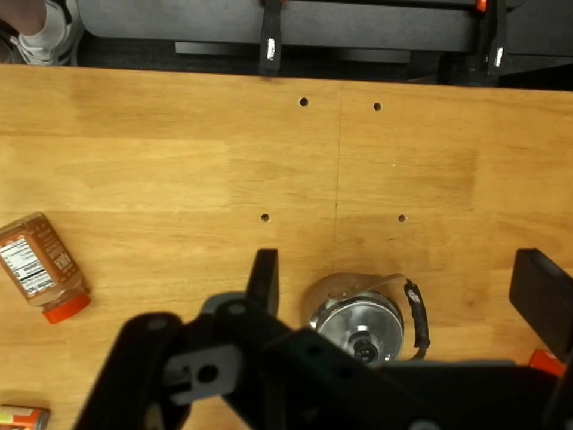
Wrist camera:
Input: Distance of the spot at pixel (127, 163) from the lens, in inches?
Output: Approx. 18.6 inches.
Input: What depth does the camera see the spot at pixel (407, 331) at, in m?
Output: Approx. 0.540 metres.
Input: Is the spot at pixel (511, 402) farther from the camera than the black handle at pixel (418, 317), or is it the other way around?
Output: The black handle at pixel (418, 317).
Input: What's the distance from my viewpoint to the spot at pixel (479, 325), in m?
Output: Approx. 0.544 metres.
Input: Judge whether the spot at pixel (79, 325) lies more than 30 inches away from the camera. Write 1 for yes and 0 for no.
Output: 0
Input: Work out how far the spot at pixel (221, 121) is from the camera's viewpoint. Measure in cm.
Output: Approx. 46.7 centimetres.
